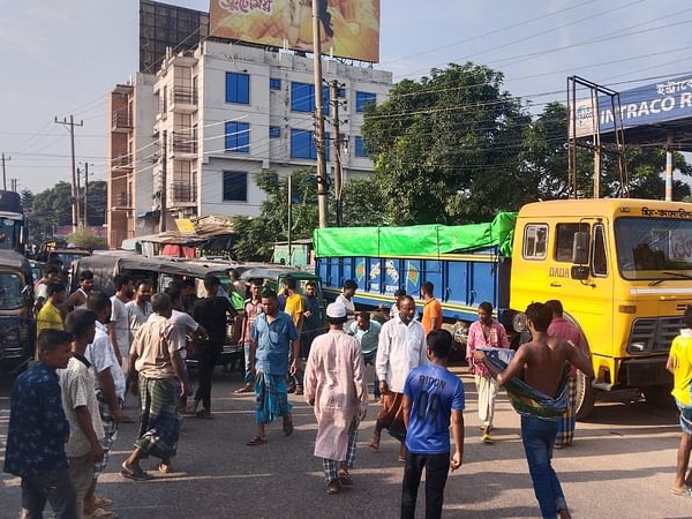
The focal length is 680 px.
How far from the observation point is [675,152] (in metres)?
24.3

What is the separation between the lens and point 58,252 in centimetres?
2684

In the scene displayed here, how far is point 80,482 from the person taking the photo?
450 cm

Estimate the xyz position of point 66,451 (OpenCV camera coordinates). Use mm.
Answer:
(-1739, 1198, 4349)

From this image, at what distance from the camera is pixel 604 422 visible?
8383 millimetres

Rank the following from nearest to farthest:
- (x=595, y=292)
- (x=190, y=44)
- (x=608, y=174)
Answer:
1. (x=595, y=292)
2. (x=608, y=174)
3. (x=190, y=44)

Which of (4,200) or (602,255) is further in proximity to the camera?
(4,200)

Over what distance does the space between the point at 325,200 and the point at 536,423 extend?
1406 centimetres

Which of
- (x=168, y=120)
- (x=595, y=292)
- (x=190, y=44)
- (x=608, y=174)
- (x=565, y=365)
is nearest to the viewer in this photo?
(x=565, y=365)

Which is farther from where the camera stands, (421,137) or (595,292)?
(421,137)

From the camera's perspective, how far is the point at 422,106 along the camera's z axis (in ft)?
75.1

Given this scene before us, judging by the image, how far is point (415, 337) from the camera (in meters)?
6.71

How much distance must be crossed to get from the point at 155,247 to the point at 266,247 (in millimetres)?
8390

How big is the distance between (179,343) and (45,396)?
236cm

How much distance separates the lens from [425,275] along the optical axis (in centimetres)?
1200

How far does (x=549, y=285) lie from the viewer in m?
8.70

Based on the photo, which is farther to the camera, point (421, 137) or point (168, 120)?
point (168, 120)

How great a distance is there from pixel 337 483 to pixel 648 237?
4952 millimetres

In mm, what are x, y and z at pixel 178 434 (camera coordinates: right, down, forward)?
(-1504, 1572, 6209)

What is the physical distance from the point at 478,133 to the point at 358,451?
16.5m

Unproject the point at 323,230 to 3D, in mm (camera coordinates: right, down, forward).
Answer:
(-514, -685, 15833)

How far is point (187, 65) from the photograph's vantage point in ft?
137

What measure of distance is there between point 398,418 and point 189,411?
11.3 feet
